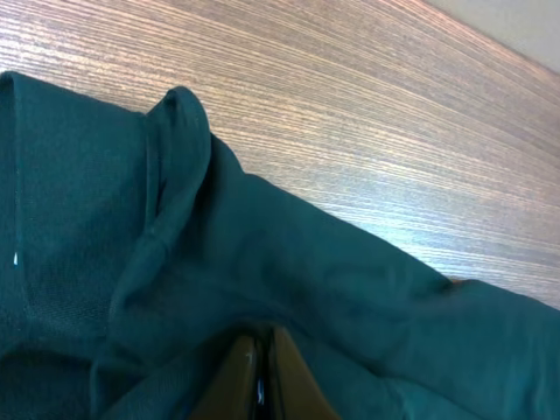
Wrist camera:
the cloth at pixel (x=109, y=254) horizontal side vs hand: left
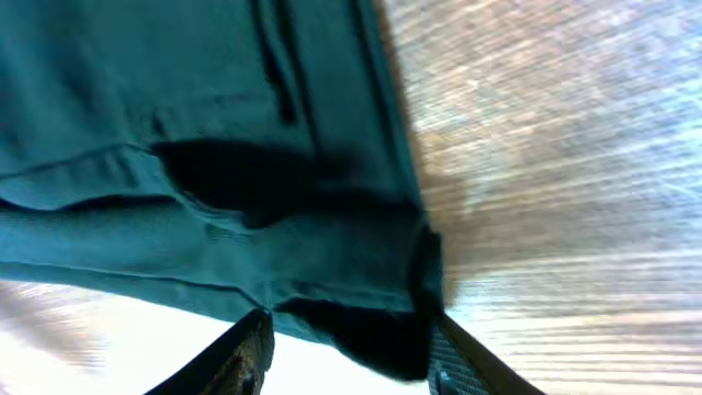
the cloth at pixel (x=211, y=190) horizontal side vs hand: left
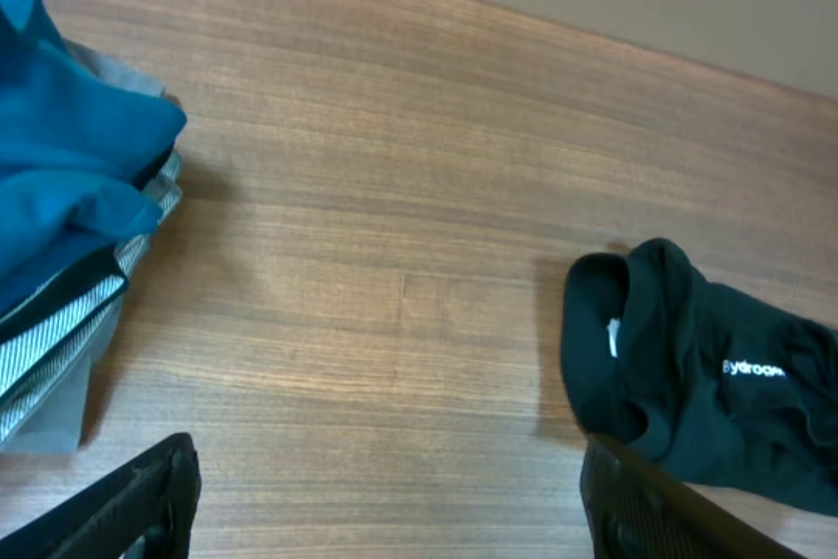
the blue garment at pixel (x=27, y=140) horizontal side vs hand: left
